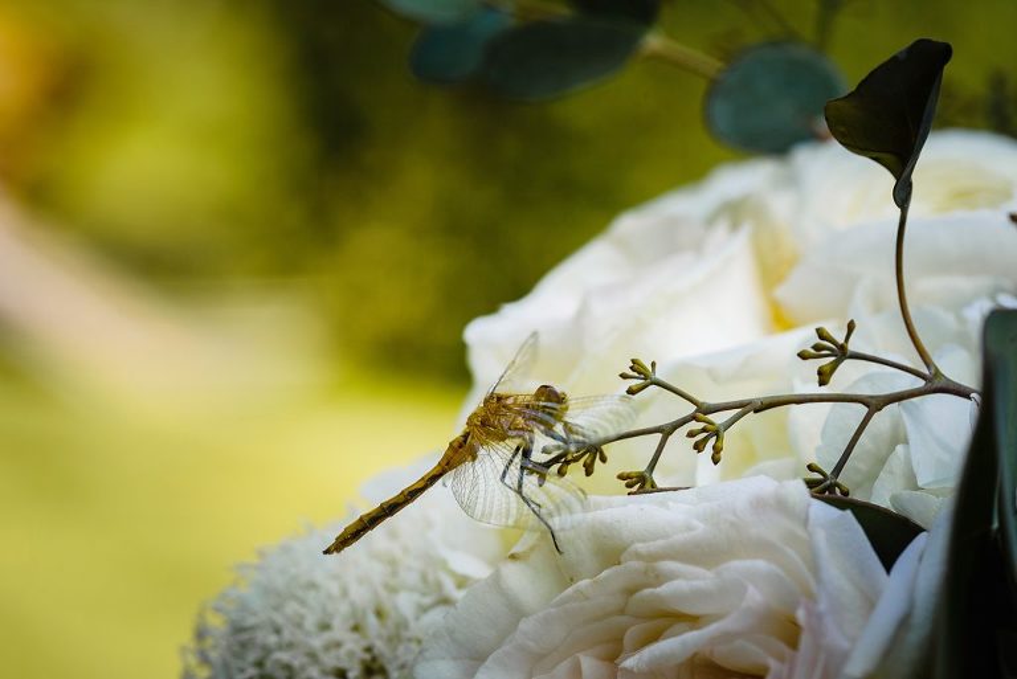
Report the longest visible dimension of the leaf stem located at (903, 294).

approximately 20 mm

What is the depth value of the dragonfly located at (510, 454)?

approximately 195 mm

